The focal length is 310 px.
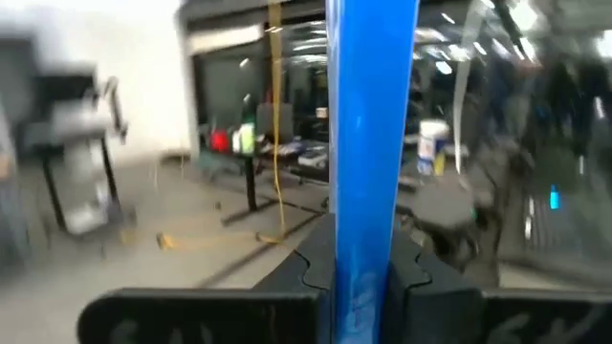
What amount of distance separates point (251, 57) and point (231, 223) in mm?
2231

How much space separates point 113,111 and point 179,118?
1561mm

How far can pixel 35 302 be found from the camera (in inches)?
79.66

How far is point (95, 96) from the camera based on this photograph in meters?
2.857

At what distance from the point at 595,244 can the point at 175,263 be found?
10.819ft

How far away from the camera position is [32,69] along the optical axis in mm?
2604

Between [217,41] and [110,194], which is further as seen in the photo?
[217,41]

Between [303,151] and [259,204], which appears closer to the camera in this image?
[303,151]

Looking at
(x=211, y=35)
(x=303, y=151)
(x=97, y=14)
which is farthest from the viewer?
(x=211, y=35)

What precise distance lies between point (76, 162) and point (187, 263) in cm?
157.5

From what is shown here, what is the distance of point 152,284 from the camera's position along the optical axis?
88.02 inches

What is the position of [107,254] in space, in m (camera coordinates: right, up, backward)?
(-1.686, -0.667, -2.570)

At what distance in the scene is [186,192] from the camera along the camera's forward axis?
3.953m

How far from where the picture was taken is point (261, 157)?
105.71 inches

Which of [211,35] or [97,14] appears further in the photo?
[211,35]

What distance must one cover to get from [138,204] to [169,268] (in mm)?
1468

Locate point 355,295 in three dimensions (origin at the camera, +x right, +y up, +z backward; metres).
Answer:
(0.011, -0.028, -0.071)

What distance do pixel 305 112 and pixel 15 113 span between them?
2.727 m

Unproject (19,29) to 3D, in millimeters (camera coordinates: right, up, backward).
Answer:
(-2965, 1498, -3151)

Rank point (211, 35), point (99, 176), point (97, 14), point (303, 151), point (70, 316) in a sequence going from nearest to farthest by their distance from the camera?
point (70, 316)
point (303, 151)
point (99, 176)
point (97, 14)
point (211, 35)

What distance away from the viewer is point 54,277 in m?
2.262

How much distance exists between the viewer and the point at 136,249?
8.743ft

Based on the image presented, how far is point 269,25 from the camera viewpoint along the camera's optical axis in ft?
12.883
